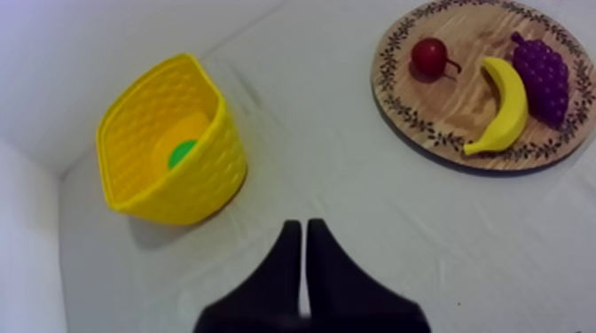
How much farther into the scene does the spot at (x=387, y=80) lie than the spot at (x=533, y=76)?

0.118 m.

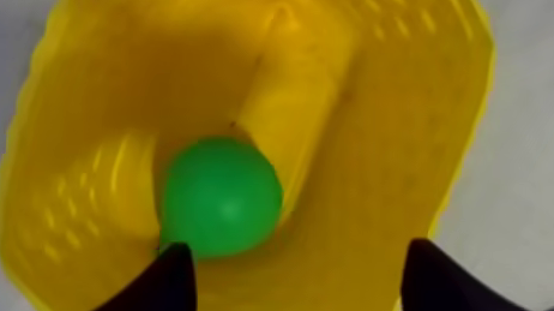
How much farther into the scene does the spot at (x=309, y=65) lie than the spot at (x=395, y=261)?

0.072 m.

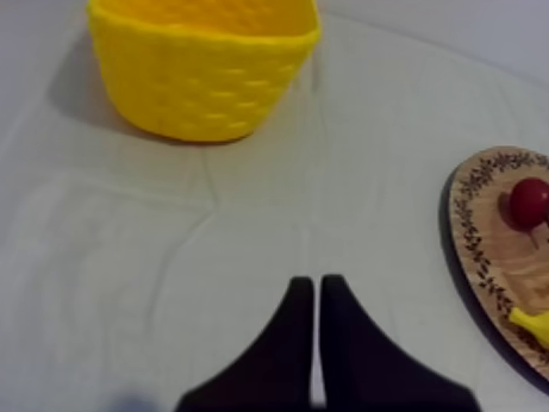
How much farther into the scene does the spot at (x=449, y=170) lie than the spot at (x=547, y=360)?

0.156 m.

